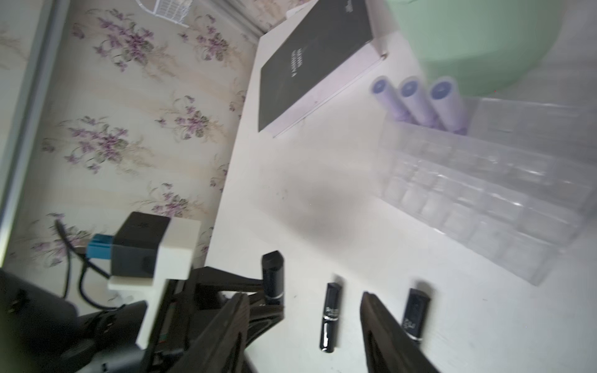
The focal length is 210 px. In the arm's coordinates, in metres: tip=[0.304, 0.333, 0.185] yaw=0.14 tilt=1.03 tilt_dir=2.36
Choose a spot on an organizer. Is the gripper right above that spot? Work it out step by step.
Organizer: at (508, 198)
Spot straight below the gripper: (426, 276)
Offset right in the image: about 0.075 m
Offset up in the image: about 0.064 m
Image right, in the arm's axes = (cos(yaw), sin(yaw)) = (cos(0.14), sin(0.14)) = (0.990, 0.140)
Image up, in the arm's axes = (-sin(yaw), cos(yaw)) = (-0.140, 0.990)
Move = offset right * image right + offset up * image up = 0.075 * (0.990, 0.140) + 0.064 * (-0.140, 0.990) = (0.065, 0.074) m
Target = tip + move = (0.304, 0.333) + (0.065, 0.074) = (0.369, 0.407) m
Distance to move = sqrt(0.065^2 + 0.074^2) = 0.098 m
Lined up (within 0.02 m)? 0.098 >= 0.02, so no
